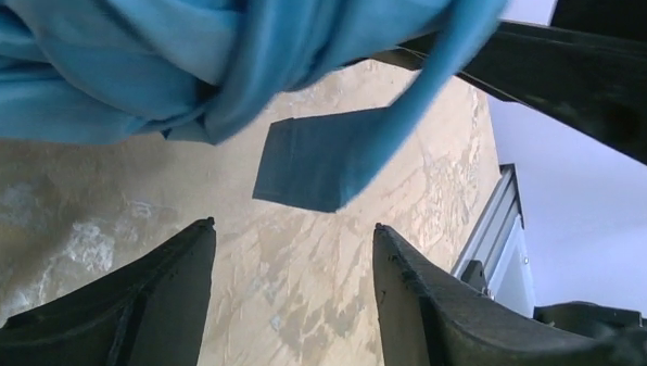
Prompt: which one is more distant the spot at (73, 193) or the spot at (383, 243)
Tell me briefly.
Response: Looks like the spot at (73, 193).

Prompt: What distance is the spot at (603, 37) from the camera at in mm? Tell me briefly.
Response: The spot at (603, 37) sits about 96mm away.

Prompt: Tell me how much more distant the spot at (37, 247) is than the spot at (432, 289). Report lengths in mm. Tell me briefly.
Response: That's about 61mm.

